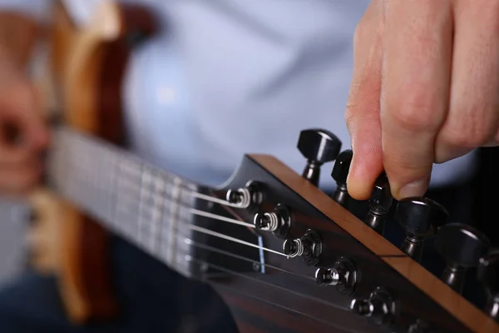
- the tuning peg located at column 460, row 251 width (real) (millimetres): 22
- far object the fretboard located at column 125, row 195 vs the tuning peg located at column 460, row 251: fretboard
